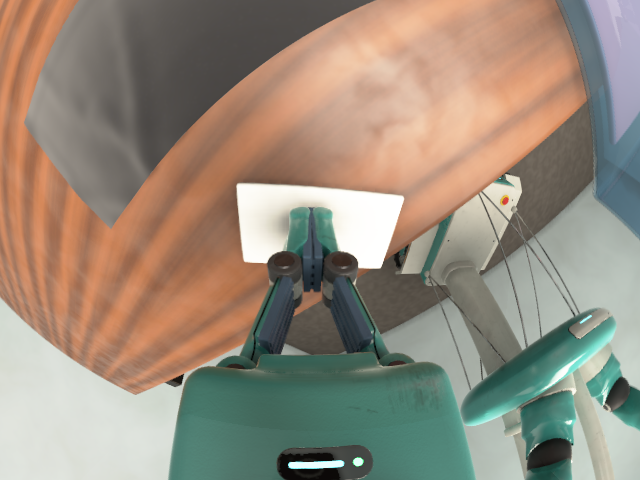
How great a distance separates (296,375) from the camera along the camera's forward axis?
52 mm

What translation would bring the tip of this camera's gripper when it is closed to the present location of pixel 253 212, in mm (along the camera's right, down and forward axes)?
(-35, -15, 5)

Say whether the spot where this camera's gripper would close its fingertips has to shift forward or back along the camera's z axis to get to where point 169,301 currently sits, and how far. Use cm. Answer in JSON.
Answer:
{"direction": "forward", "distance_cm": 6.2}

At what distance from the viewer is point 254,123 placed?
11.3cm

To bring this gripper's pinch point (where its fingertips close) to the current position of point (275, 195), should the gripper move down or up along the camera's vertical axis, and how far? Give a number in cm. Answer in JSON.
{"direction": "up", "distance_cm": 2.4}

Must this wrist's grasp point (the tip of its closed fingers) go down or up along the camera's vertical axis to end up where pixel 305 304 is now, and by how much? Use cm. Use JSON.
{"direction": "down", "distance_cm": 5.6}

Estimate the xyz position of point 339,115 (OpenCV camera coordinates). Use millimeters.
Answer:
(10, -64, 113)

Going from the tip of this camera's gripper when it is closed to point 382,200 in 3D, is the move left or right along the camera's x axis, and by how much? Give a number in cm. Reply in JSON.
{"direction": "right", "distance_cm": 4.2}

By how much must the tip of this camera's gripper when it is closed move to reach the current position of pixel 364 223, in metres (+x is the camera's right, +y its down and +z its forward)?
(0.033, -0.009, 0.014)

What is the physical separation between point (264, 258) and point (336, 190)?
0.224 feet

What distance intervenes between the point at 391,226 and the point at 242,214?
9.4cm

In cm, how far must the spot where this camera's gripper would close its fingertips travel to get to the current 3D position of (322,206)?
2.0

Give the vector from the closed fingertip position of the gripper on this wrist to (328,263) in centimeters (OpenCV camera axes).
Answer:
(0.8, 1.1, -3.6)

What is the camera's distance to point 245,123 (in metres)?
0.113

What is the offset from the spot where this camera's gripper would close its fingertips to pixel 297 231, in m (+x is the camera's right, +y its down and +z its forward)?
(-0.006, -0.003, -0.017)

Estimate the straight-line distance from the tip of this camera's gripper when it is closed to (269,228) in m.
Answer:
0.030

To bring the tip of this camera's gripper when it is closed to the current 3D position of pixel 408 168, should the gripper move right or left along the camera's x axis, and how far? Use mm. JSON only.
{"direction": "right", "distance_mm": 57}

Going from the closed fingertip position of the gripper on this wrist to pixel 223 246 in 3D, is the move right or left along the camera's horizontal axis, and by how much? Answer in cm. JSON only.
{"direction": "left", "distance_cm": 6.2}

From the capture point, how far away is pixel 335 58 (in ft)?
0.310
